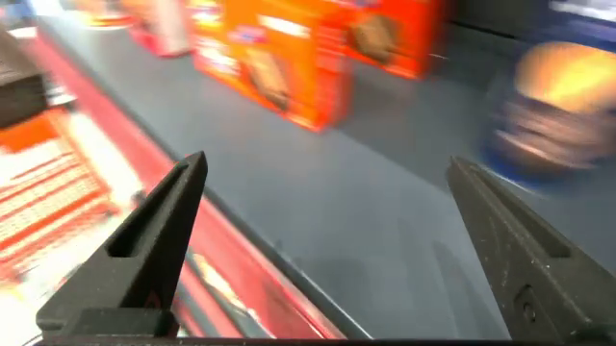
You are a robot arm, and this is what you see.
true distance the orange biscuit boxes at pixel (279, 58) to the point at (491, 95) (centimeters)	20.5
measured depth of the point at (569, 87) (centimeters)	17.9
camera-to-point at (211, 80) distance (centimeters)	33.1
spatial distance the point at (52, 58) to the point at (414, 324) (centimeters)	52.2
